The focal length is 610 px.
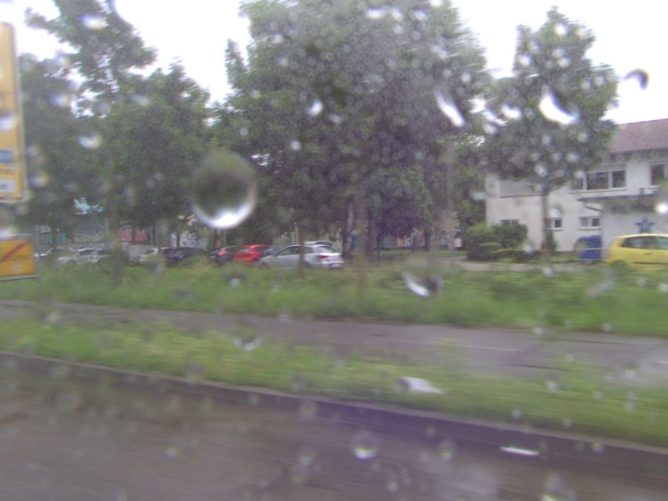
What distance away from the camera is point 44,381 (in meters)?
9.06

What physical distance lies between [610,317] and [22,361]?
27.3 ft

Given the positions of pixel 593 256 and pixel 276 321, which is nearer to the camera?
pixel 276 321

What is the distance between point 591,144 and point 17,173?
1453 centimetres

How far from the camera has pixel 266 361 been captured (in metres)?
7.00

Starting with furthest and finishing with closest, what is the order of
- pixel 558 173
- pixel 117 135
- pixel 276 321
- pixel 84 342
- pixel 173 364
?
pixel 117 135, pixel 558 173, pixel 276 321, pixel 84 342, pixel 173 364

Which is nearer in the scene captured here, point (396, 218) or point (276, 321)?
point (276, 321)

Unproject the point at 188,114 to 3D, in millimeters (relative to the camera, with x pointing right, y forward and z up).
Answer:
(-4031, 17914, 3697)

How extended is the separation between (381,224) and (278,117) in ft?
72.4

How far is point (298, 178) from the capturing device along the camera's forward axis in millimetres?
21416

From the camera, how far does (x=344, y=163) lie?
21910mm

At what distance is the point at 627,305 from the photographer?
851 cm

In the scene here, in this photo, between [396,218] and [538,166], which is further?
[396,218]

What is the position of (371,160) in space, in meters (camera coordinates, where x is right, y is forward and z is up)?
(0.78, 12.08, 1.70)

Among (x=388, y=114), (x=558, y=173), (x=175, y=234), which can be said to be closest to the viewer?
(x=388, y=114)

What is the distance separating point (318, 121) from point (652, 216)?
20.2 metres

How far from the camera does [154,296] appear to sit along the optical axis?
51.6 feet

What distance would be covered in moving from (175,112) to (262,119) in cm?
421

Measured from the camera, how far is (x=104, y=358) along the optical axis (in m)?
8.13

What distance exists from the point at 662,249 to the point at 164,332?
15.8m

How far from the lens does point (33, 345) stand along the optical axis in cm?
916

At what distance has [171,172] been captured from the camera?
1772 centimetres

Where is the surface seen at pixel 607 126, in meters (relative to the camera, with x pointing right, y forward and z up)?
(7.43, 15.84, 3.24)
